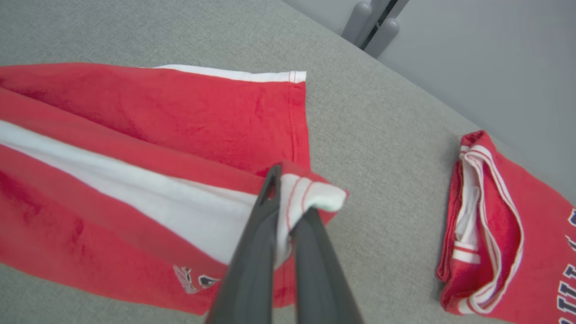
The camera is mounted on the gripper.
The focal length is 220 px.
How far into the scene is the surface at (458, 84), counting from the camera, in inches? That's 19.3 inches.
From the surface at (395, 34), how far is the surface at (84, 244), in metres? Just about 0.602 metres.
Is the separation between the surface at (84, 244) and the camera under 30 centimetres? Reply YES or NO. YES.
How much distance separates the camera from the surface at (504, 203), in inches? About 8.5 inches from the camera.
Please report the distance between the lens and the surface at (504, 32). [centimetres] 37.1 centimetres from the camera.
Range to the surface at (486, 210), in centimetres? That's 21.0 centimetres.
